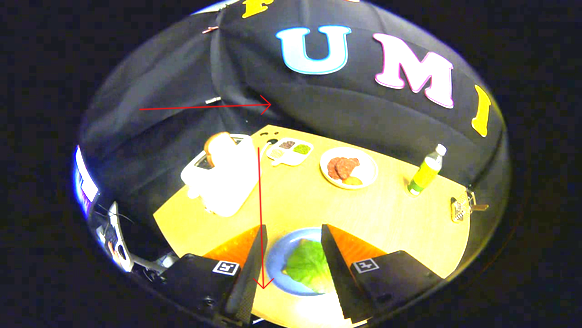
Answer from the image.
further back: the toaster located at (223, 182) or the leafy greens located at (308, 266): The toaster
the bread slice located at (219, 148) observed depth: 324 mm
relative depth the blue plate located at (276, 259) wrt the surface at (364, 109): -250 mm
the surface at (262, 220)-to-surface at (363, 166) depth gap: 132 mm
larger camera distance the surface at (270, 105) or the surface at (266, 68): The surface at (270, 105)
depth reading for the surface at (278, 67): 531 mm
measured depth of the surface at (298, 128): 764 mm
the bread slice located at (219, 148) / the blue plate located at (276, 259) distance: 317 mm
